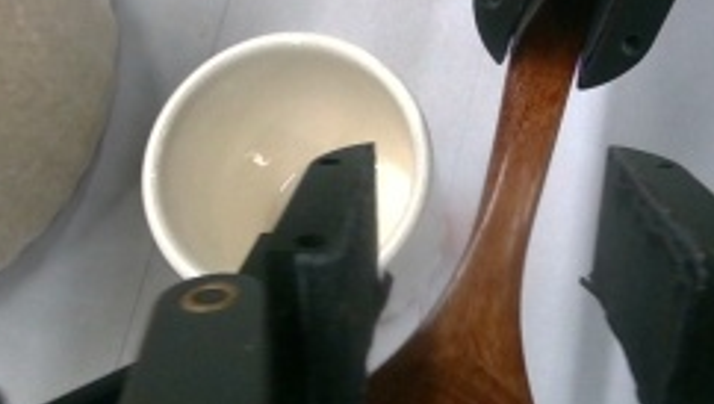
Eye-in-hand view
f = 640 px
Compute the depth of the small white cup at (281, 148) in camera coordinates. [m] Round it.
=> roughly 0.18 m
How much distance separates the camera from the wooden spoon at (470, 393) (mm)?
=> roughly 87 mm
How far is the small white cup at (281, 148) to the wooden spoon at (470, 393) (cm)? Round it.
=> roughly 11 cm
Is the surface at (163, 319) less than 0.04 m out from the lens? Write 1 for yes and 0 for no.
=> 0
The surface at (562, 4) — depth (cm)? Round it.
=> roughly 11 cm
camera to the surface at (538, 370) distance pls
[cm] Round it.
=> roughly 19 cm
